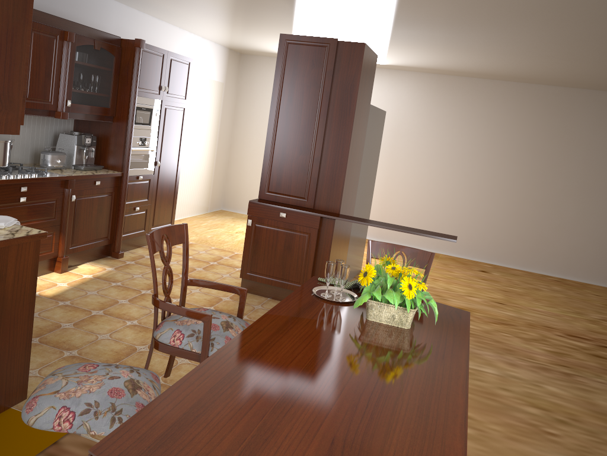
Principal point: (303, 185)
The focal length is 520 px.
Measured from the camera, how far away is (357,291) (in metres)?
2.39

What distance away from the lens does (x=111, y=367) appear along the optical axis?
5.57 ft

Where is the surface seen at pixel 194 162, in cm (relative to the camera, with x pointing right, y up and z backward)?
(-152, 33, -729)

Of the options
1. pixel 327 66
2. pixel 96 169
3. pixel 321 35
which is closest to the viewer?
pixel 327 66

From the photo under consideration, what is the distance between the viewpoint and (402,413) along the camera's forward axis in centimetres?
137

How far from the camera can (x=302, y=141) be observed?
4.36 m

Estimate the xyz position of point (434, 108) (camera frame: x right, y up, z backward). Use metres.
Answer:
(1.82, 1.08, -7.28)

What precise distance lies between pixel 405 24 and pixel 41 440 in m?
3.86

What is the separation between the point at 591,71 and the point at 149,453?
5.72 meters

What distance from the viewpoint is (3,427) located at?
226 centimetres

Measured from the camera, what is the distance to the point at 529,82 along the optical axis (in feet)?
22.2

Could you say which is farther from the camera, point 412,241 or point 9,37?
point 412,241

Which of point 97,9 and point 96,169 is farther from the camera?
point 97,9

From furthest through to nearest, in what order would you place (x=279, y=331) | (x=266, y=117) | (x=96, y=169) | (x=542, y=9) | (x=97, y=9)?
(x=266, y=117) → (x=97, y=9) → (x=96, y=169) → (x=542, y=9) → (x=279, y=331)

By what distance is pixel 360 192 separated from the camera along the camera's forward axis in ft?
16.5

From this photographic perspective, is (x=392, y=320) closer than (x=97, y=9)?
Yes

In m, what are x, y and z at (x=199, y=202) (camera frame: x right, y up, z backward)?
(-1.52, -0.24, -7.63)

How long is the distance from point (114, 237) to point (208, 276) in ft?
3.23

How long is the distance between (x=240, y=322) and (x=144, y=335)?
1358 mm

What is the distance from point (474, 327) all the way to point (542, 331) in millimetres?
667

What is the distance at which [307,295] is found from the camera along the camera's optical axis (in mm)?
2233

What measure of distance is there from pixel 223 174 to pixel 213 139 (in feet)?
2.33

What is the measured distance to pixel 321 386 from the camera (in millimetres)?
1454
